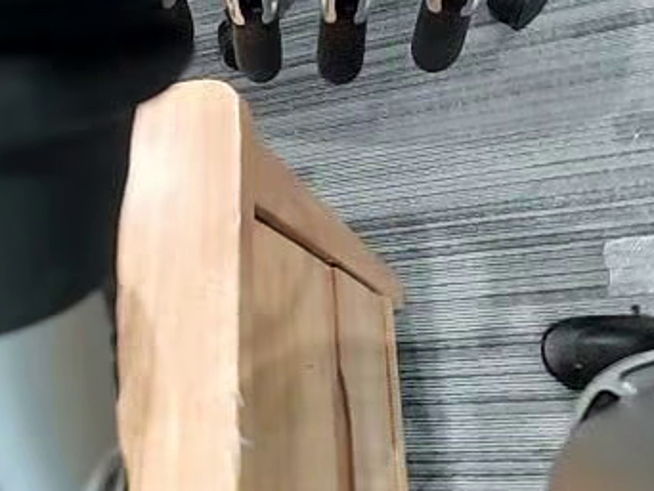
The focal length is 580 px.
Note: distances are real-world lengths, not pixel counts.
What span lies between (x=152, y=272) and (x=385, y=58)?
582 mm

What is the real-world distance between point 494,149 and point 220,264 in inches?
20.76

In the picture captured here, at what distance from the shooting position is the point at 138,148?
22.5 cm

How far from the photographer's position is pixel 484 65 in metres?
0.686

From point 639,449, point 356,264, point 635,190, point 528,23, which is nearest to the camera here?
point 639,449

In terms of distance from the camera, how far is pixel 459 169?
2.210 ft

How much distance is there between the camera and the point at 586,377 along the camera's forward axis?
1.935ft

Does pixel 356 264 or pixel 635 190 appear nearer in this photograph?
pixel 356 264

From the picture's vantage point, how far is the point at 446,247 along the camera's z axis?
66.5 centimetres

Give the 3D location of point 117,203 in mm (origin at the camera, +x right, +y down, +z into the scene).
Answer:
(-22, -4, 60)

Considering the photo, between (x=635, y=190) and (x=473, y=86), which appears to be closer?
(x=635, y=190)

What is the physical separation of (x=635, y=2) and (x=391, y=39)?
0.894 feet

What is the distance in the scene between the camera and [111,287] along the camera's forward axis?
0.064 metres

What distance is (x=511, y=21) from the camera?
2.205ft

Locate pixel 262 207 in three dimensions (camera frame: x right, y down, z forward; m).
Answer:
(-0.029, -0.017, 0.258)

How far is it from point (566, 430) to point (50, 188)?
2.117 ft

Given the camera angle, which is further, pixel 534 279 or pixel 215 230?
pixel 534 279

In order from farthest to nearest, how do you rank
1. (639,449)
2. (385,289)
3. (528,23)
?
1. (528,23)
2. (385,289)
3. (639,449)

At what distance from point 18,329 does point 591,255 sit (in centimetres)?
64.8

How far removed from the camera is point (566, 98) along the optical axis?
0.656 meters

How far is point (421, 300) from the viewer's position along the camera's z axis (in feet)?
2.176

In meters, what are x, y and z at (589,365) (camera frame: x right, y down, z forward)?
(0.247, 0.112, 0.586)

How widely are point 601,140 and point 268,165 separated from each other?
49.8cm
